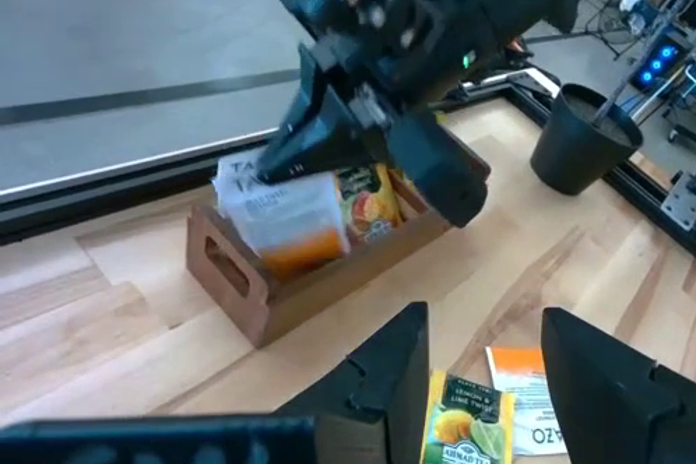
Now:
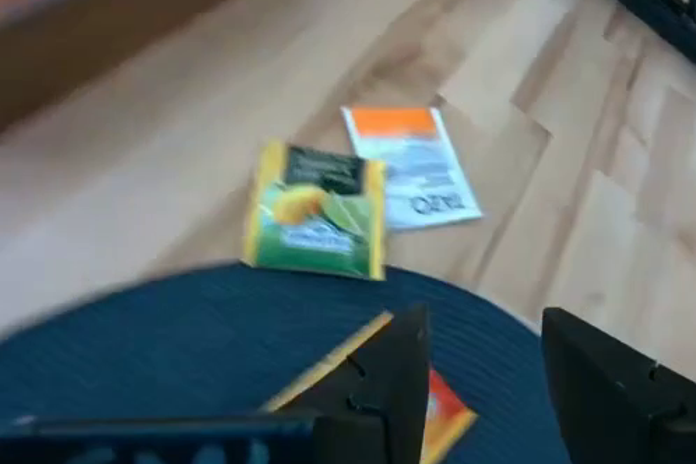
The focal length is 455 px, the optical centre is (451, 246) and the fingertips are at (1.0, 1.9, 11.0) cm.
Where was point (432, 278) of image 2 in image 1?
out of view
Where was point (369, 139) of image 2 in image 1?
[502, 374]
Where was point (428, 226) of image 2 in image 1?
[543, 455]
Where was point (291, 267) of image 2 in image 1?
out of view
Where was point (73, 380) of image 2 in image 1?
out of view
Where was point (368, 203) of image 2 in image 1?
[501, 429]
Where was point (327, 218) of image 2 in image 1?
[473, 441]
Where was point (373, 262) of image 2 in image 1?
out of view
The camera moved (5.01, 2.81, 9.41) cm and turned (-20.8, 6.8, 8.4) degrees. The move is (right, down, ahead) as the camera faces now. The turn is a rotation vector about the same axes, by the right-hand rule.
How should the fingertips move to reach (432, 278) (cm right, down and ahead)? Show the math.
Same point in image 1: out of view, so can't triangulate
Depth by eye ≈ 24.6 cm
Right of the camera = (x − centre x) × depth / focal length = (432 − 451) × 24.6 / 455 = -1.0 cm
Down from the camera = (y − centre y) × depth / focal length = (278 − 246) × 24.6 / 455 = 1.7 cm
From the fingertips = (right, down, depth) − fingertips = (-1.0, 1.7, 24.6) − (1.0, 1.9, 11.0) = (-2.0, -0.2, 13.6) cm
Between the fingers? no
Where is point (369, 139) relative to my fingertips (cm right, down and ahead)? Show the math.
Same point in image 1: (502, 374)
Lens distortion: small
With the camera's turn undone = (502, 374) rotated by (20.8, -6.8, -8.4) degrees = (452, 201)
Disparity in x = 452 − 369 = 83 px
Pixels from centre = 452 − 451 = 1 px
Depth = (focal length × move right − pixels from centre × move ahead) / disparity = (455 × 5.01 − 1 × 9.41) / 83 = (2279.55 − 9.41) / 83 = 2270.14 / 83 = 27.4 cm
Right of the camera = (x − centre x) × depth / focal length = (369 − 451) × 27.4 / 455 = -4.9 cm
Down from the camera = (y − centre y) × depth / focal length = (139 − 246) × 27.4 / 455 = -6.4 cm
From the fingertips = (right, down, depth) − fingertips = (-4.9, -6.4, 27.4) − (1.0, 1.9, 11.0) = (-5.9, -8.3, 16.4) cm
Between the fingers? no
